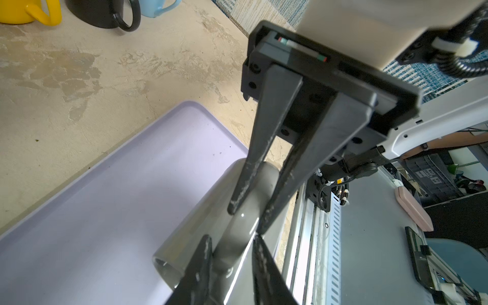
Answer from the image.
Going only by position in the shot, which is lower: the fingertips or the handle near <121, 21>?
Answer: In the shot, the fingertips appear lower than the handle near <121, 21>.
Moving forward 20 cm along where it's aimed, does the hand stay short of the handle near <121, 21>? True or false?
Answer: true
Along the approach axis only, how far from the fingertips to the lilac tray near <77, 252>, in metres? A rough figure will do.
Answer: The forward offset of the lilac tray near <77, 252> from the gripper's fingertips along the gripper's axis is 0.04 m.
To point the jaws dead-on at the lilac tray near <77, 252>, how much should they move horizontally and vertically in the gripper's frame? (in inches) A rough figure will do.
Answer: To center the lilac tray near <77, 252> on the tool axis, the gripper moves 6 in to the left and 3 in down.
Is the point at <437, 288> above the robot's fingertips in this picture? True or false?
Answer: False.
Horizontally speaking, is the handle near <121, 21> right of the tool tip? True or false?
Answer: false
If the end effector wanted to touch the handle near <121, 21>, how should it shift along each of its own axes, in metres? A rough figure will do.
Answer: The TCP reaches the handle near <121, 21> after a tool-frame translation of 0.20 m to the left, 0.14 m up and 0.29 m forward.
